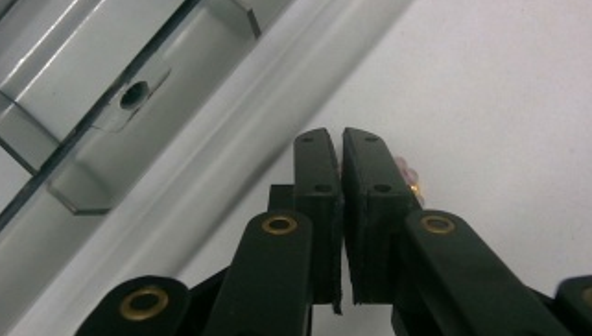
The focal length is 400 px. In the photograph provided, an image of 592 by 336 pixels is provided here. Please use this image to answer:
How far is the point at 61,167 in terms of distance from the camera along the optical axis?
0.247 feet

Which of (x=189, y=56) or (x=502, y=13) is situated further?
(x=502, y=13)

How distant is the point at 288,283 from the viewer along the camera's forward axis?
0.061 metres

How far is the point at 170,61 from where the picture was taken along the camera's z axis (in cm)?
8.0

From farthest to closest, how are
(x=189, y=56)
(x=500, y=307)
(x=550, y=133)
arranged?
(x=550, y=133)
(x=189, y=56)
(x=500, y=307)

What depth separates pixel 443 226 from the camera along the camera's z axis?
2.96 inches

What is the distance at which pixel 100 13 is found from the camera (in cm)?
12.0

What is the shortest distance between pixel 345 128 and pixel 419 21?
0.124ft

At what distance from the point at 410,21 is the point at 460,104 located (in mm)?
28

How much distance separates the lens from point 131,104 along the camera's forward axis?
0.079 meters

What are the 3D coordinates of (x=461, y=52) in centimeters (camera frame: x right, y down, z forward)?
(4.7, -3.3, 11.3)

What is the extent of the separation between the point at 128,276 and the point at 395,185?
81mm

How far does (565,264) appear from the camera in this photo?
4.12 inches

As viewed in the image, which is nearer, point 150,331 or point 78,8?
point 150,331

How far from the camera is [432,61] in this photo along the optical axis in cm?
11.4

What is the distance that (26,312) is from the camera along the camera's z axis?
11.7 cm

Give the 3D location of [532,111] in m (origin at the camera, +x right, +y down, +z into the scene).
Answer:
(0.066, -0.016, 0.110)

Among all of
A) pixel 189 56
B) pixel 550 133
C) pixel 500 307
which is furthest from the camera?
pixel 550 133

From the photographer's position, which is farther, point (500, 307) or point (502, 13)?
point (502, 13)

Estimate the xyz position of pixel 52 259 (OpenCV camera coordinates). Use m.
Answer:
(-0.064, 0.024, 0.106)

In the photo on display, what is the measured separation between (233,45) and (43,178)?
0.052 metres

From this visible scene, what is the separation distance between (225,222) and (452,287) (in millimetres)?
70

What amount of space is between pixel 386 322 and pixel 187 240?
0.060m
